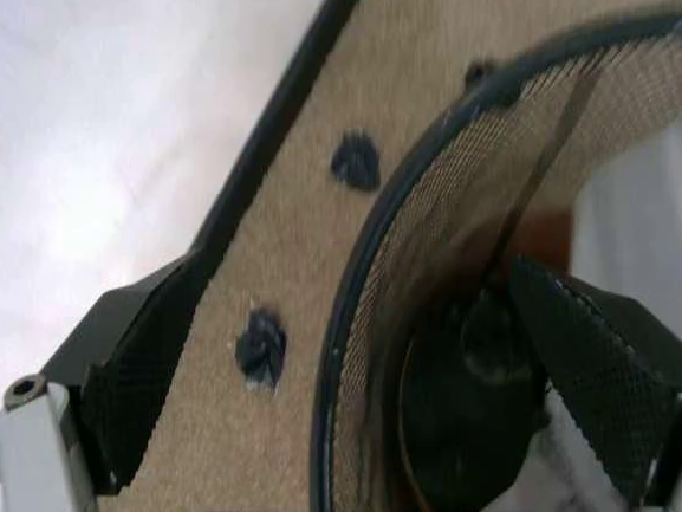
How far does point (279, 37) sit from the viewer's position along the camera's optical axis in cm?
36.9

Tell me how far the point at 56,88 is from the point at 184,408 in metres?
0.279

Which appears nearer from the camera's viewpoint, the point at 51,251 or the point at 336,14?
the point at 51,251

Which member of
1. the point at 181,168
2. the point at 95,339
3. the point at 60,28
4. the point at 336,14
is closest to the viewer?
the point at 95,339

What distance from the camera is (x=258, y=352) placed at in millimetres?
409

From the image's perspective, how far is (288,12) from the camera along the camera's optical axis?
36.5 centimetres

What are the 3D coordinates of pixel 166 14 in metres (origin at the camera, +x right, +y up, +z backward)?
(-0.119, 0.123, -0.255)

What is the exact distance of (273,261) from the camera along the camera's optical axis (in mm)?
425

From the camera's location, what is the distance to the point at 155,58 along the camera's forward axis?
0.857 feet

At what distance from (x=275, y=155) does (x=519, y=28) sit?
0.290 metres

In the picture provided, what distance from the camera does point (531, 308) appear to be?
0.369 ft

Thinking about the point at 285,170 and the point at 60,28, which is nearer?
the point at 60,28

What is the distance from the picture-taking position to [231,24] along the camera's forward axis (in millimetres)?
309

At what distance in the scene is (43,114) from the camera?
0.212 meters

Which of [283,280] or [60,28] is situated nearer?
[60,28]

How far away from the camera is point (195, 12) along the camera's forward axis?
0.902 feet

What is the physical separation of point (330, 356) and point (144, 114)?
0.714ft

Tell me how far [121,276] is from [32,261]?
77 mm

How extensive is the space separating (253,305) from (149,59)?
21.9 centimetres

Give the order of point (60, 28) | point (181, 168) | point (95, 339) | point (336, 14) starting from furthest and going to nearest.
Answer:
1. point (336, 14)
2. point (181, 168)
3. point (60, 28)
4. point (95, 339)

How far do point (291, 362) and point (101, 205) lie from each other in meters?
0.213

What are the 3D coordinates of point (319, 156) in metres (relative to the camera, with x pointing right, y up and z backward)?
(-0.025, 0.086, -0.443)

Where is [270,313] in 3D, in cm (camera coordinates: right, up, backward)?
(-7.8, -4.8, -41.6)
